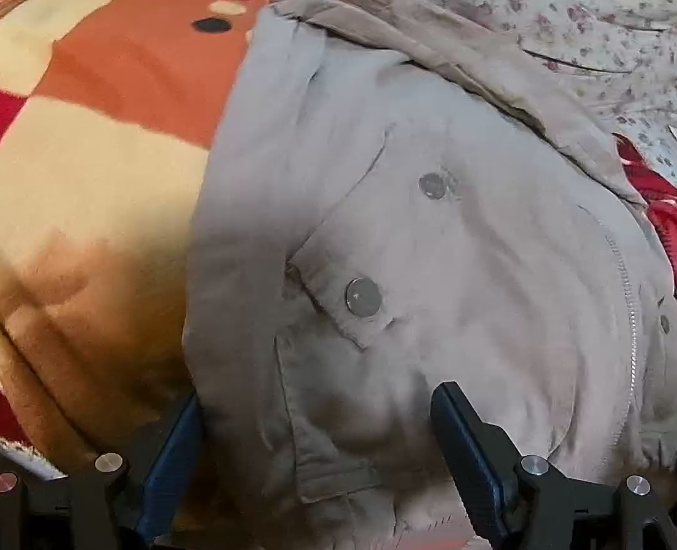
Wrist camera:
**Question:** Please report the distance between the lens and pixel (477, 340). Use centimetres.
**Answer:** 15.4 centimetres

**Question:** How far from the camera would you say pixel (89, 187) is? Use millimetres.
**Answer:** 128 millimetres

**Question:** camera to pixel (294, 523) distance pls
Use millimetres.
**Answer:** 102 millimetres

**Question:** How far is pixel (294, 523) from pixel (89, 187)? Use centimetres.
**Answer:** 14.4 centimetres

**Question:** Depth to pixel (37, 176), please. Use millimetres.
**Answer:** 120 millimetres

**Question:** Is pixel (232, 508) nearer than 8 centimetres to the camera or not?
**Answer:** No

